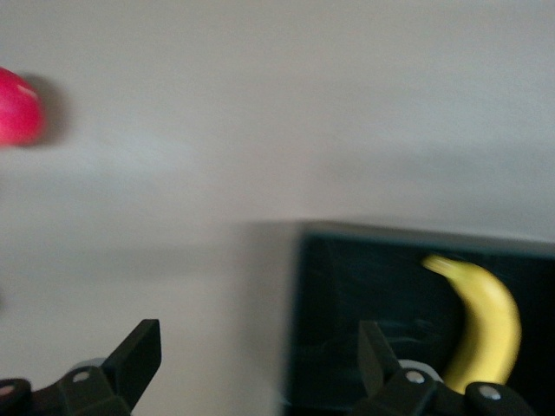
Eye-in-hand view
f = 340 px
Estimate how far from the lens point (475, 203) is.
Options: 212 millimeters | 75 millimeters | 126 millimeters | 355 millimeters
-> 355 millimeters
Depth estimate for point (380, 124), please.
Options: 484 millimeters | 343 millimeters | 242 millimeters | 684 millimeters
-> 343 millimeters
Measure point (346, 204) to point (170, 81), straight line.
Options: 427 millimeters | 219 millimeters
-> 219 millimeters
